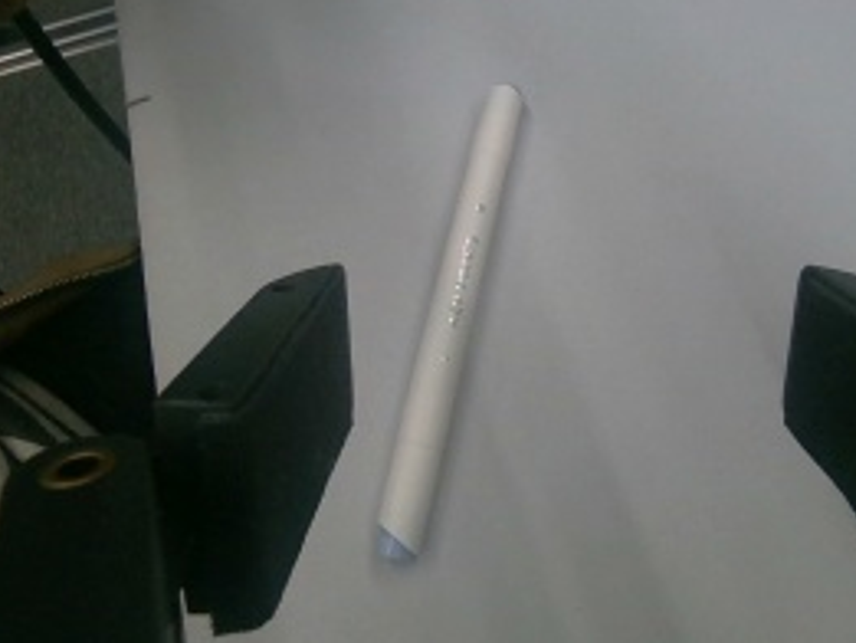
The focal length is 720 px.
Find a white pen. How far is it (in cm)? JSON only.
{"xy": [434, 378], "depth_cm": 19.6}
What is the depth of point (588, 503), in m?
0.188
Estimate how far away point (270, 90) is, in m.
0.253
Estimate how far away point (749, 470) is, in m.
0.189
